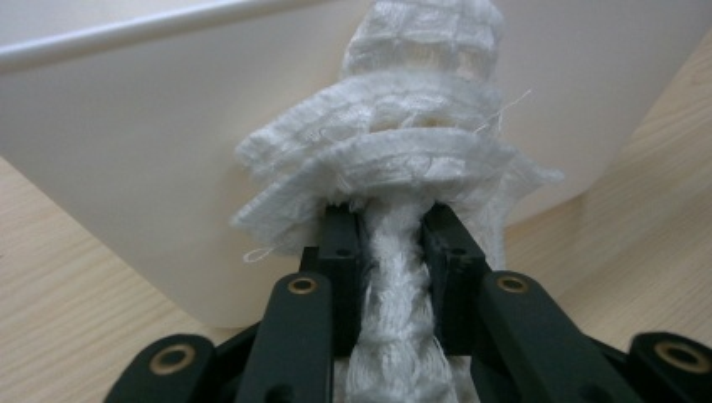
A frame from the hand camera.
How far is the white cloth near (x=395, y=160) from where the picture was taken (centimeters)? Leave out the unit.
8
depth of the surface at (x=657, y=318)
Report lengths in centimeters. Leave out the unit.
17
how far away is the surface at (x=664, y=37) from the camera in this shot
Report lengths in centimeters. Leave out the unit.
14
